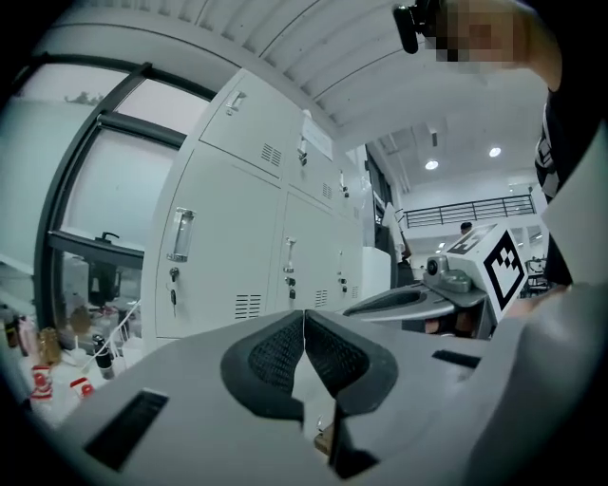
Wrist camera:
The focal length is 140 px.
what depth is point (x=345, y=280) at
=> 25.9 inches or so.
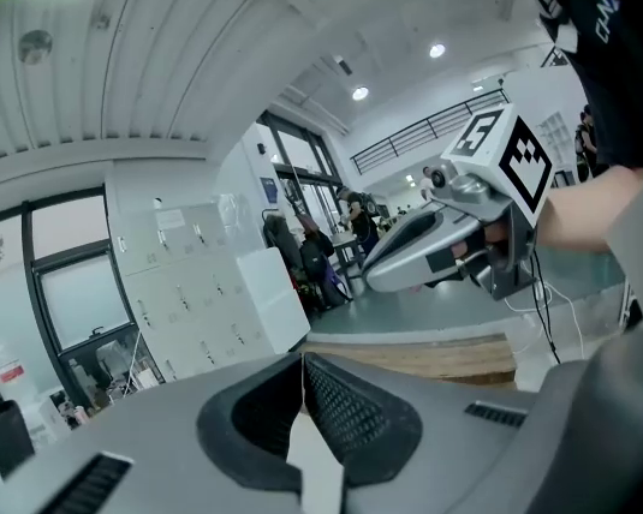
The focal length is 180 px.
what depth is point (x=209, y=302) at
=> 49.3 inches or so.
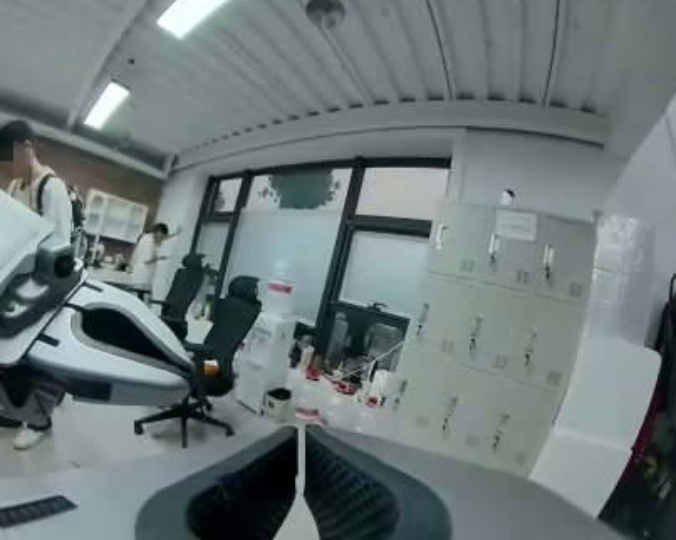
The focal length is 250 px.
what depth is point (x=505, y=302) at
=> 48.6 inches or so.
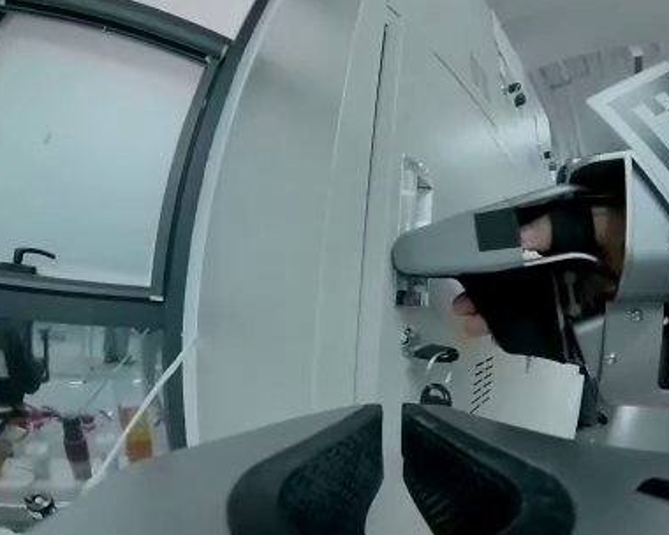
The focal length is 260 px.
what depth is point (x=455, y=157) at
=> 10.1 inches or so.
